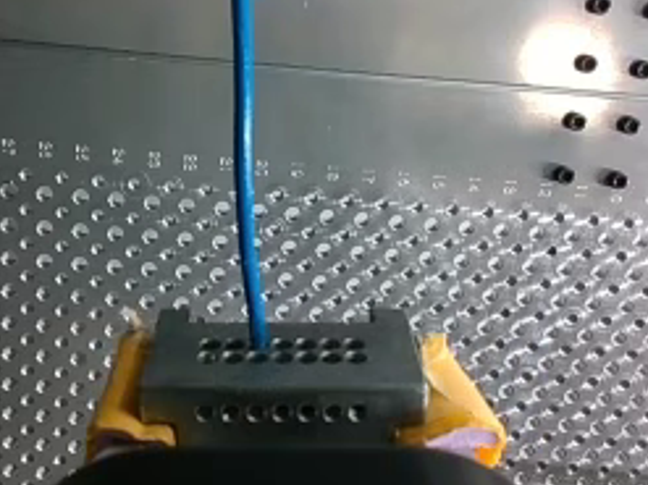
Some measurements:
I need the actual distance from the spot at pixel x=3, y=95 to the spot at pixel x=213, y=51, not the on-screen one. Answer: About 11.6 cm.
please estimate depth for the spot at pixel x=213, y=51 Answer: About 41.8 cm.
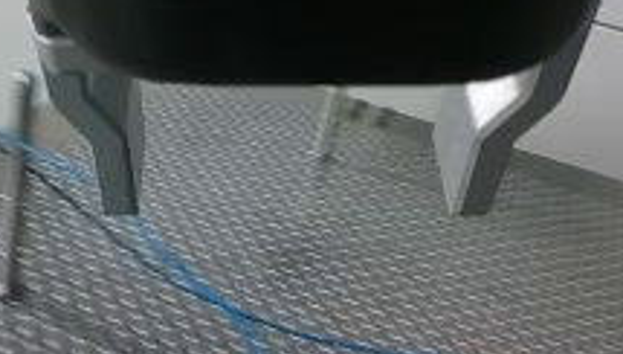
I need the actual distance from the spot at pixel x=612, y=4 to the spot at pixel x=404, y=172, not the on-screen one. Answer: About 66.2 cm.
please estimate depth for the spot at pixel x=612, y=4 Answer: About 132.6 cm.
